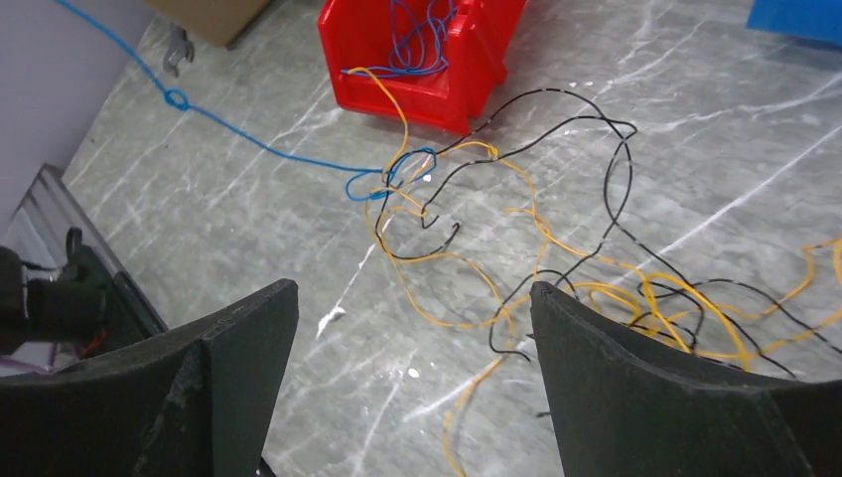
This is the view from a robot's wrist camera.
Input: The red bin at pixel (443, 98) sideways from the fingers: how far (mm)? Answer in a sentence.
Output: With respect to the gripper tips, the lateral displacement of the red bin at pixel (443, 98) is 15 mm right.
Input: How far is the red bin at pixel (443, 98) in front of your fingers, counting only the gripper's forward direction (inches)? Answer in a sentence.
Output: To be level with the red bin at pixel (443, 98), the gripper must still advance 6.7 in.
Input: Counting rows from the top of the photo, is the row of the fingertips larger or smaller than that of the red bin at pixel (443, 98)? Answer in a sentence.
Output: The row number is larger for the fingertips.
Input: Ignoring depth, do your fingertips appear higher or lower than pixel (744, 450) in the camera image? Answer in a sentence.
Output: The fingertips are higher in the camera image.
